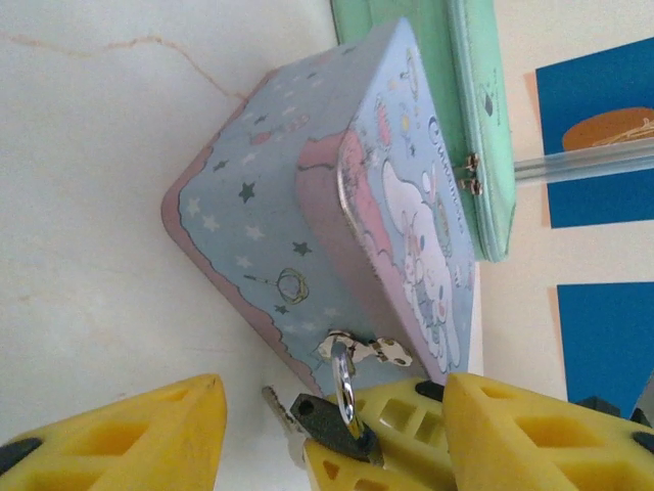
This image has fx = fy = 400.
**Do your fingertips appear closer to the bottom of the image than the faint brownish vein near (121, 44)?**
yep

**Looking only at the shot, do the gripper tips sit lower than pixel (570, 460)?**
nope

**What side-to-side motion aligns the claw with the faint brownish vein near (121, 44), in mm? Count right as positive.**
-74

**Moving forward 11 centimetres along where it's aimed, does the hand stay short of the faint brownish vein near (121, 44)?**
nope

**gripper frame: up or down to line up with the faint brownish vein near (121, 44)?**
up

